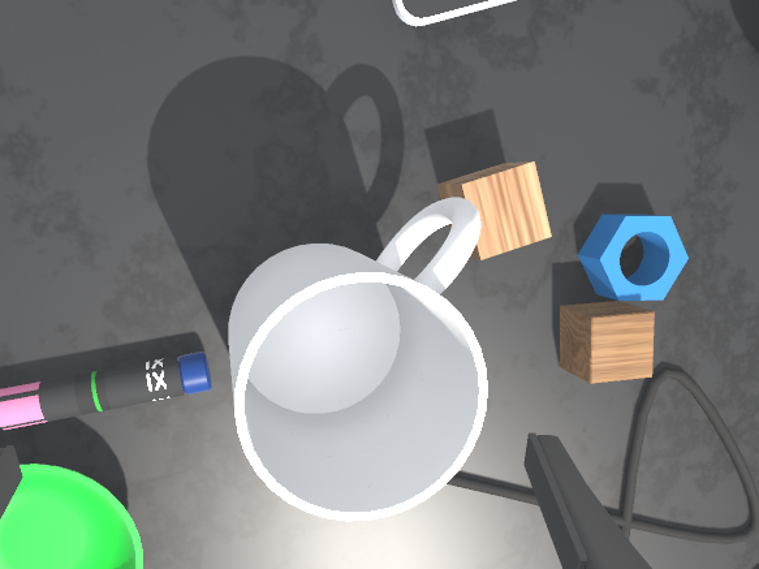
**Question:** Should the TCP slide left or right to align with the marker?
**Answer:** Left

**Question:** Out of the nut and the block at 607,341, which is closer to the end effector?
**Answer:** The block

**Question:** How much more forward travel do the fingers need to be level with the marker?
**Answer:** Approx. 15 cm

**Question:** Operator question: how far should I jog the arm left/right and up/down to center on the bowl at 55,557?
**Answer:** 11 cm to the left, 17 cm down

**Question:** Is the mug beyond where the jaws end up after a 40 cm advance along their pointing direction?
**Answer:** Nope

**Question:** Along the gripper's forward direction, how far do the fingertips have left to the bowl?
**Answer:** Approx. 13 cm

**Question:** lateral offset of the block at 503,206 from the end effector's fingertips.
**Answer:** 8 cm to the right

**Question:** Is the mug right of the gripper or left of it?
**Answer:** Right

